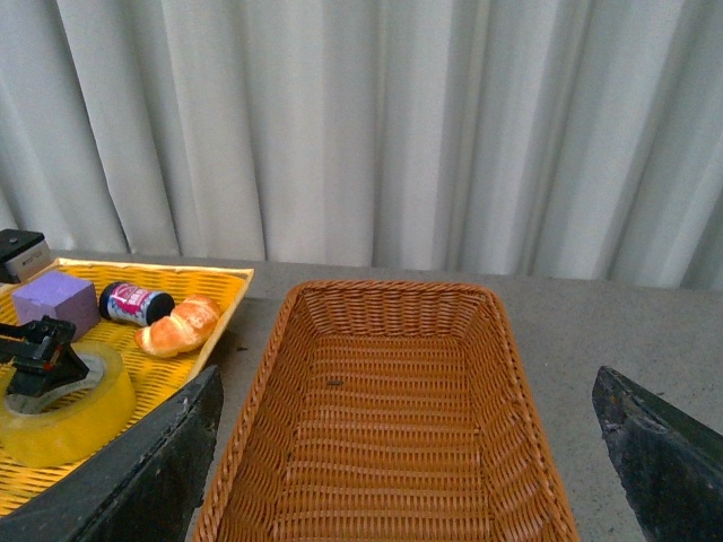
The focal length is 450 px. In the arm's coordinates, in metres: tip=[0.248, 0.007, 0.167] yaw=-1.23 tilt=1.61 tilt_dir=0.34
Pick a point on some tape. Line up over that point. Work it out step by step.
Tape: at (41, 439)
Spot straight below the gripper: below the image
Error right in the image ≈ -0.275 m
Error up in the image ≈ 0.185 m
Image right, in the arm's axes = (cos(yaw), sin(yaw)) = (cos(-1.23), sin(-1.23)) = (0.334, -0.942)
Image up, in the arm's axes = (-sin(yaw), cos(yaw)) = (0.942, 0.334)
Move = error right × image right + error up × image up = -0.275 × (0.334, -0.942) + 0.185 × (0.942, 0.334) = (0.082, 0.321) m
Target = tip + move = (0.248, 0.007) + (0.082, 0.321) = (0.330, 0.328) m
Distance to move = √(0.082² + 0.321²) = 0.331 m
Lined up before the move (within 0.02 m)? 0.331 ≥ 0.02, so no
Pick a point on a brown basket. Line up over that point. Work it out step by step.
Brown basket: at (388, 426)
Spot straight below the gripper: below the image
Error right in the image ≈ 0.012 m
Error up in the image ≈ 0.229 m
Image right, in the arm's axes = (cos(yaw), sin(yaw)) = (cos(-1.23), sin(-1.23)) = (0.334, -0.942)
Image up, in the arm's axes = (-sin(yaw), cos(yaw)) = (0.942, 0.334)
Move = error right × image right + error up × image up = 0.012 × (0.334, -0.942) + 0.229 × (0.942, 0.334) = (0.220, 0.065) m
Target = tip + move = (0.248, 0.007) + (0.220, 0.065) = (0.468, 0.072) m
Distance to move = √(0.220² + 0.065²) = 0.229 m
Lined up before the move (within 0.02 m)? 0.229 ≥ 0.02, so no
